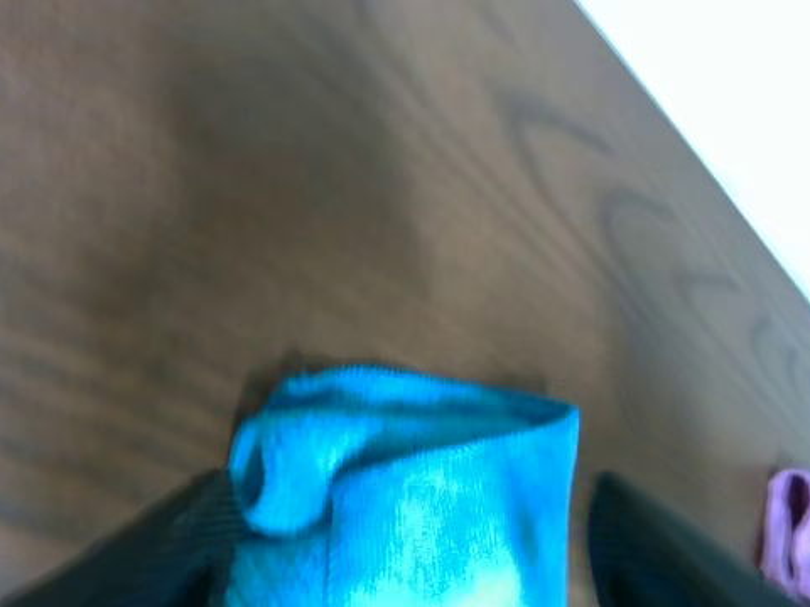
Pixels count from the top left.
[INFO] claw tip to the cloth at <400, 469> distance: 89 mm.
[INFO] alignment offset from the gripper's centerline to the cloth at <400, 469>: 1 mm left, 57 mm down.
